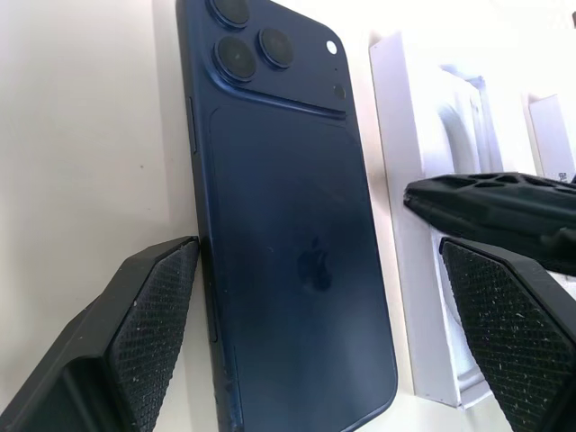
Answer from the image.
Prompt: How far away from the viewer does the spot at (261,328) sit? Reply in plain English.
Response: The spot at (261,328) sits 3.9 inches from the camera.

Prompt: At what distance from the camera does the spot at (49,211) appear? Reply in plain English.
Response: The spot at (49,211) lies at roughly 3.3 inches from the camera.

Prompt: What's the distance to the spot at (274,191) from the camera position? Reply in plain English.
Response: From the lens, the spot at (274,191) is about 4.4 inches away.

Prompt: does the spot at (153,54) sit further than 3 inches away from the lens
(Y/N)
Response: Y

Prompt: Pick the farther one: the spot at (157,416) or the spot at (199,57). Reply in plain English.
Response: Comparing the spot at (157,416) with the spot at (199,57), the object at greater depth is the spot at (199,57).

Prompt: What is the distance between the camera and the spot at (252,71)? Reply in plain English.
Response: Relative to the camera, the spot at (252,71) sits at a depth of 4.4 inches.

